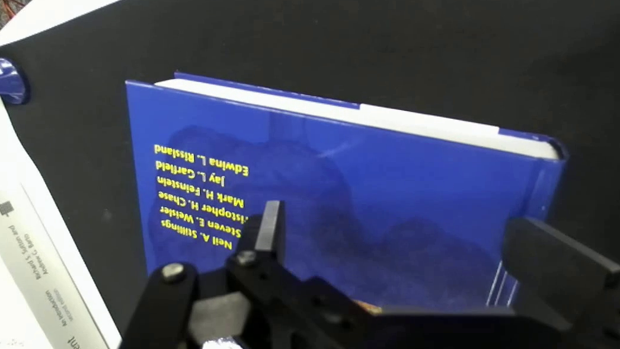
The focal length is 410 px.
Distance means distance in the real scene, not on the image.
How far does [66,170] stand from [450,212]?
10.52 inches

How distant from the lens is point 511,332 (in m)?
0.09

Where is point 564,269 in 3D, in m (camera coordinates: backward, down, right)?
(-0.122, 0.028, 0.077)

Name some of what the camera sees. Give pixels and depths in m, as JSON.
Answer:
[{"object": "white book", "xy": [22, 283], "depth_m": 0.318}, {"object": "black mat", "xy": [414, 31], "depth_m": 0.167}, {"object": "blue hardback book", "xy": [355, 173], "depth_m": 0.163}]

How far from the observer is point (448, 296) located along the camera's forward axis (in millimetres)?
168

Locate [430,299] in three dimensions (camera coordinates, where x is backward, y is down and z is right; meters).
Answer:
(-0.172, 0.053, 0.051)

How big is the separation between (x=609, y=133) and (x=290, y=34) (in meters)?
0.14

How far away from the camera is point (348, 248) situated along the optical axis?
178 mm

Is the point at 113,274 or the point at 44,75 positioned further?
the point at 113,274

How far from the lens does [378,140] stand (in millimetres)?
154

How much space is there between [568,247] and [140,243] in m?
0.26

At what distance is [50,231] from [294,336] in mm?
318

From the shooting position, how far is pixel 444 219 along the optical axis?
15.6 centimetres

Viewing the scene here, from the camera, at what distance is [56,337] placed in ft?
1.11

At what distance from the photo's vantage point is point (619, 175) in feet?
0.52

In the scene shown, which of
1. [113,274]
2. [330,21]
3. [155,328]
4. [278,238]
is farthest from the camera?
[113,274]

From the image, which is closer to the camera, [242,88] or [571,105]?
[571,105]

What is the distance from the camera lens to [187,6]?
0.666 ft
